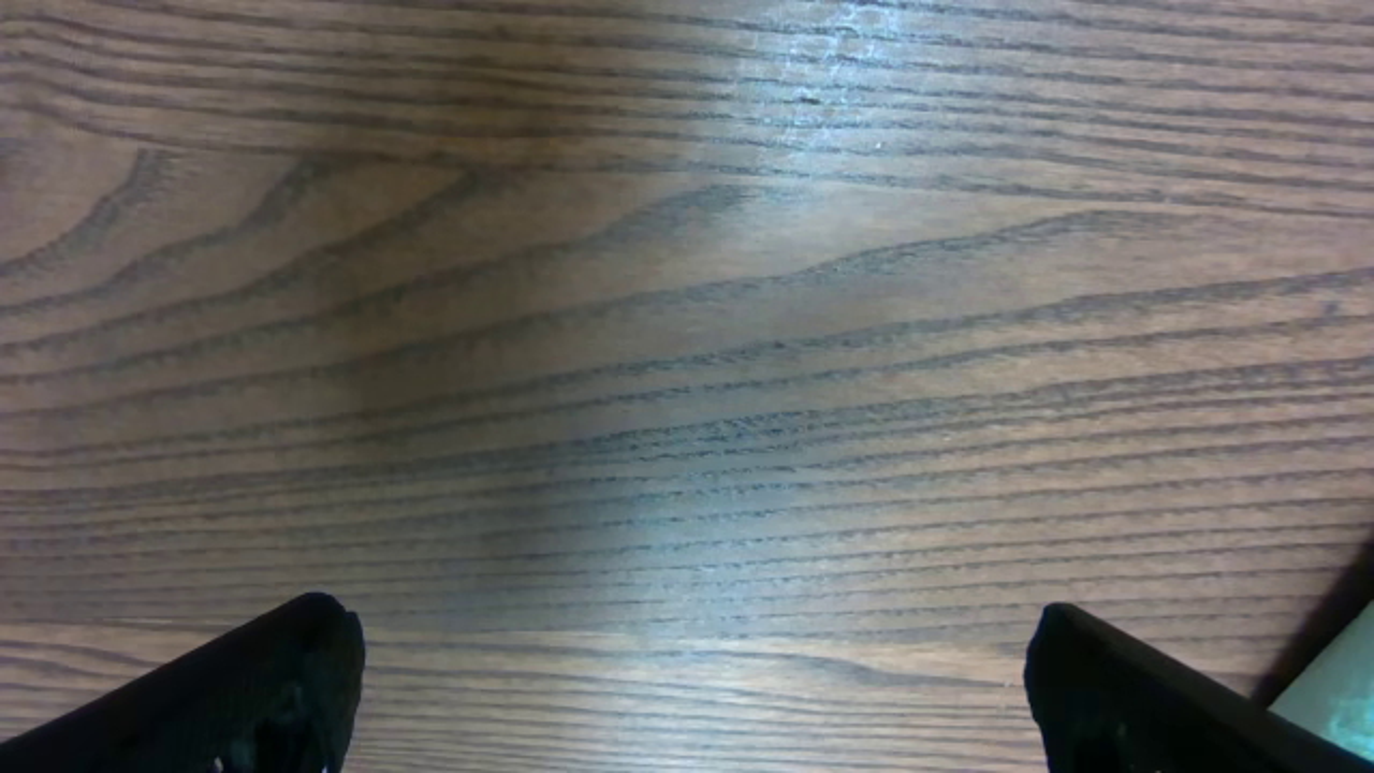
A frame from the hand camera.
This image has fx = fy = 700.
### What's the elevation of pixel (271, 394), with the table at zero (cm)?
0 centimetres

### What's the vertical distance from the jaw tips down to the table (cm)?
7 centimetres

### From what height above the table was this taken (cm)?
15 centimetres

